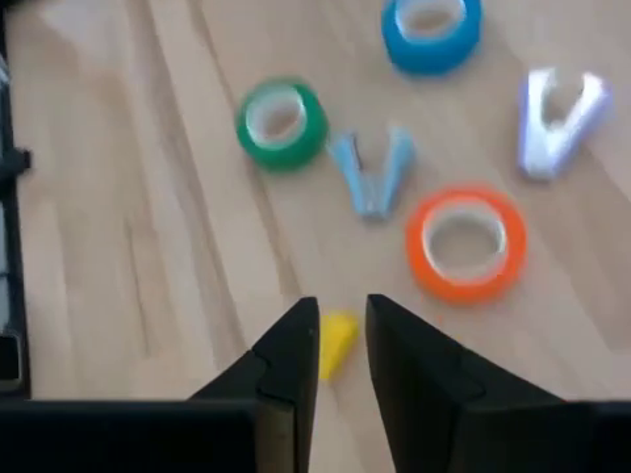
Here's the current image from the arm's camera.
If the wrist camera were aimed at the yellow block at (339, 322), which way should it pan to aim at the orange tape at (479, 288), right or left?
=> right
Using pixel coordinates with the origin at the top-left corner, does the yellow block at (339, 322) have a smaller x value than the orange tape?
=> yes
